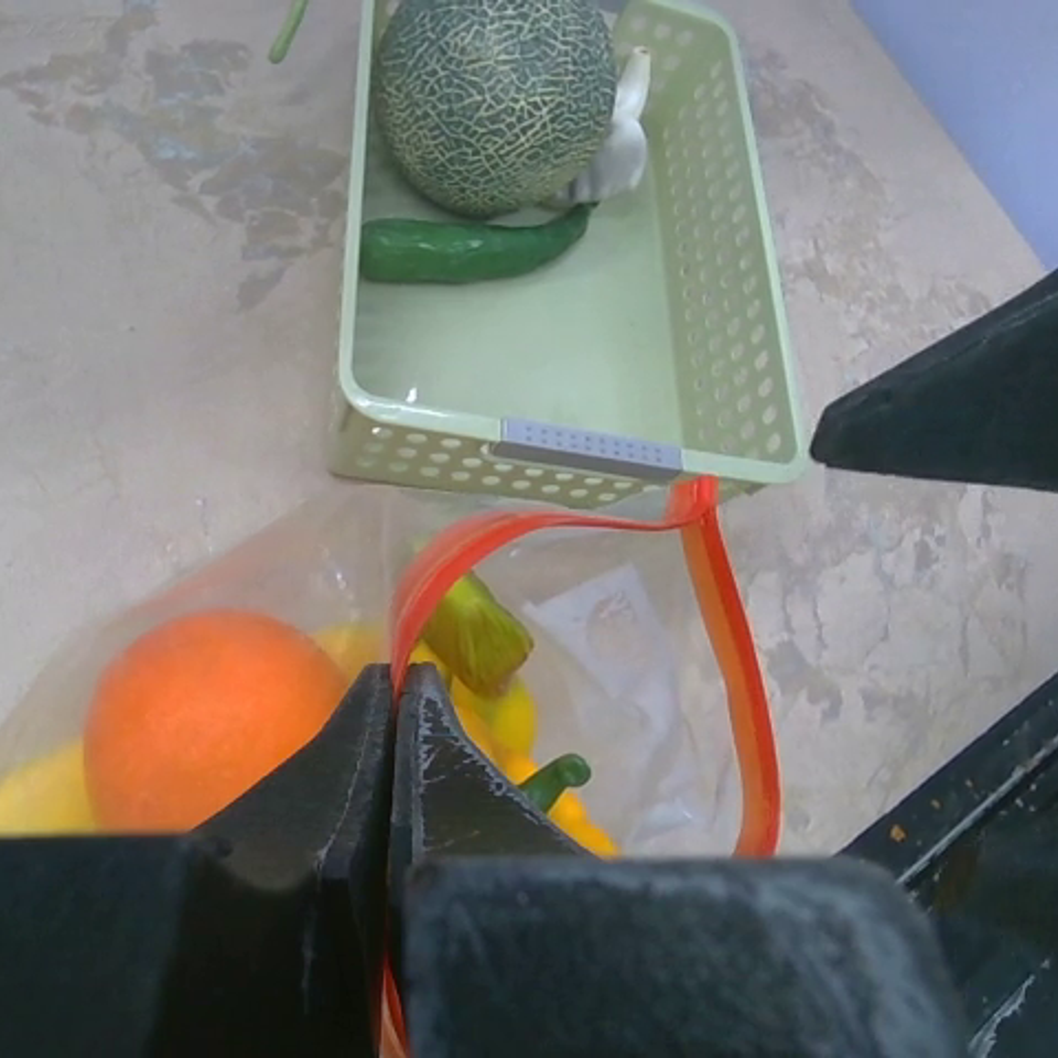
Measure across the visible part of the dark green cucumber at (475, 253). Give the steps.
Physical size ≈ 2.9 cm
Edge pixels: (473, 224), (477, 281)
Apparent size = √((477 − 473)² + (281 − 224)²) = 57 px
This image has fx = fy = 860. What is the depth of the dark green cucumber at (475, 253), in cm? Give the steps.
Distance = focal length × physical size ÷ apparent size = 860 × 2.9 ÷ 57 = 43.8 cm
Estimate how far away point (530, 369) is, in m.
0.450
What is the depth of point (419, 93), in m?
0.396
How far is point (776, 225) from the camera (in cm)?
55.5
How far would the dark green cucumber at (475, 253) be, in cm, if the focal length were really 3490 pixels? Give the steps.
Distance = focal length × physical size ÷ apparent size = 3490 × 2.9 ÷ 57 = 177.6 cm
